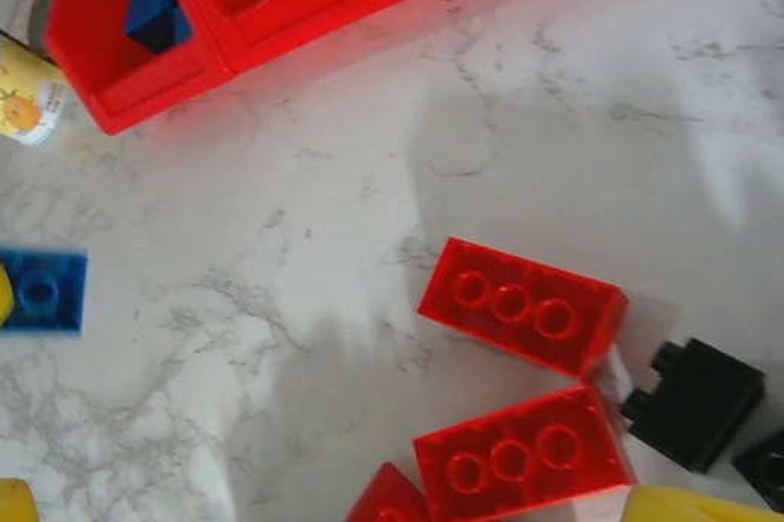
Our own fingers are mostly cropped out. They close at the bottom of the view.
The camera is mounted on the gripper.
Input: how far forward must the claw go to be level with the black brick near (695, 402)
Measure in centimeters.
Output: Roughly 6.0 cm.
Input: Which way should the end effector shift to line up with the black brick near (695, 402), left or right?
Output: The answer is right.
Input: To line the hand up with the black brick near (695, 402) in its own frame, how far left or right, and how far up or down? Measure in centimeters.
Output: Move 9.7 cm right and 2.1 cm down.
